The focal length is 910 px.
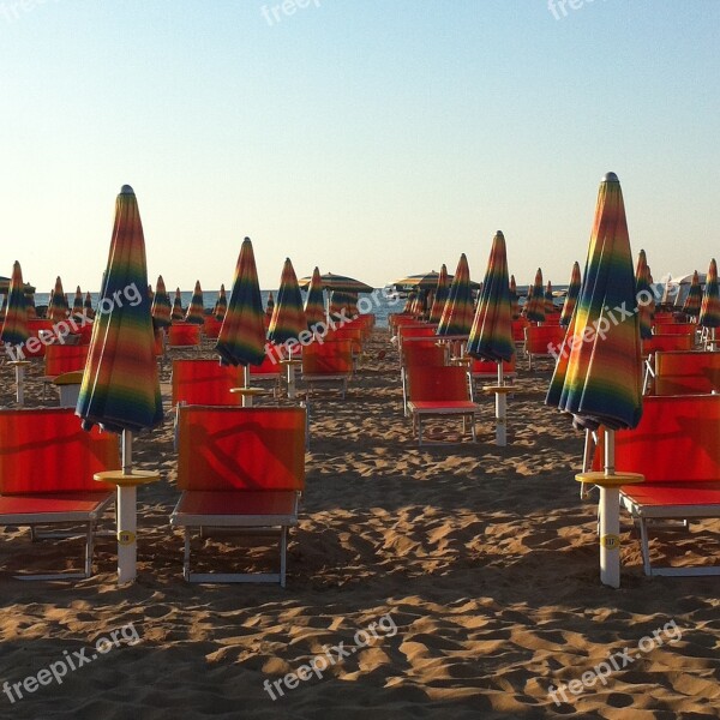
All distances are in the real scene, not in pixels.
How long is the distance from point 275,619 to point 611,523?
1.73m

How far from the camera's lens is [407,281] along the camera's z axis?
2605 cm

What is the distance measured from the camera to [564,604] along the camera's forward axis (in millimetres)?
4281

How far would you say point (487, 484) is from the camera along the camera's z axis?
6.99 metres

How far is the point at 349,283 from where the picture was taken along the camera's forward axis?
26562 mm

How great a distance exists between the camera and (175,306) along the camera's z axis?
34.0 meters

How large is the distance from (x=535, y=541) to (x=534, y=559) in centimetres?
34

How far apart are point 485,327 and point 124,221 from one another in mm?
4844

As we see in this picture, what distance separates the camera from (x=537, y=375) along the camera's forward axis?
15.4 metres

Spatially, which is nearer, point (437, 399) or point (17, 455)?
point (17, 455)

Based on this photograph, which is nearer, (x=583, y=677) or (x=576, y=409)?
(x=583, y=677)

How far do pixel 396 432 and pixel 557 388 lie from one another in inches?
185

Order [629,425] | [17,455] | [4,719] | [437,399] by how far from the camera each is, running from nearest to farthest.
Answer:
[4,719], [629,425], [17,455], [437,399]

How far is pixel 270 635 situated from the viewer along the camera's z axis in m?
3.88

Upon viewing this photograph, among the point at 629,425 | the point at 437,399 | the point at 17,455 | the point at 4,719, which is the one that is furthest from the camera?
the point at 437,399

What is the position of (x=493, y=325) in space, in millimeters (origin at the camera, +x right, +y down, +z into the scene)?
(1290, -330, 8805)

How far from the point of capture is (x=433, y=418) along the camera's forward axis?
10805 millimetres

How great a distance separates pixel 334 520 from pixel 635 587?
2.17 meters

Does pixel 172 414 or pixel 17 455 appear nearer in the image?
pixel 17 455

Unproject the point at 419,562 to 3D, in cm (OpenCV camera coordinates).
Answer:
(33, 113, 511)

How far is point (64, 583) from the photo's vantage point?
4.73 meters

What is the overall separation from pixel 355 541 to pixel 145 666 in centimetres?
215

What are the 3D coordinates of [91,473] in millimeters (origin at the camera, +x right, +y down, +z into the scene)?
(-1579, 668, 5375)
